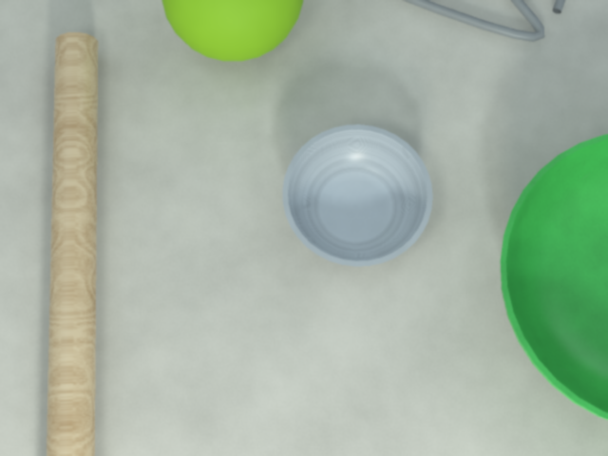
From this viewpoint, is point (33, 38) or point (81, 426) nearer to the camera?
point (81, 426)

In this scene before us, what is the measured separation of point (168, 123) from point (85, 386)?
163 millimetres

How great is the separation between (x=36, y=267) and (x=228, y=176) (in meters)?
0.12

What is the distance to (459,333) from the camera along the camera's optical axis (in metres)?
0.58

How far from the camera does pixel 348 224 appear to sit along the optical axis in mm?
592

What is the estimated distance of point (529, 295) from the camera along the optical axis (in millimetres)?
570

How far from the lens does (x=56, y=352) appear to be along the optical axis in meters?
0.55

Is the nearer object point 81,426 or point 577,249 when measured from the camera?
point 81,426

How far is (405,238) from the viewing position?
0.57 metres

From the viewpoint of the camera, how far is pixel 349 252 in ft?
1.91

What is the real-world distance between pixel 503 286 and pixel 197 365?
0.17 metres

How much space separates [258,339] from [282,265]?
0.04m

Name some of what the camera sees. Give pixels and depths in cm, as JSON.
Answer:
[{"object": "bowl", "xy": [357, 195], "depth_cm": 59.7}]

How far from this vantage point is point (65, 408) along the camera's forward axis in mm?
538

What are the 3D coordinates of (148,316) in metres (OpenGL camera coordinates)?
(-0.086, -0.049, -0.579)

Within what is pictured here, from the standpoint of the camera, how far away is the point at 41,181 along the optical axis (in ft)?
1.98

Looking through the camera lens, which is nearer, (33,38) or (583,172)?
(583,172)

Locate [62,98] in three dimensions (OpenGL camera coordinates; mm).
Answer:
(-137, 73, -592)
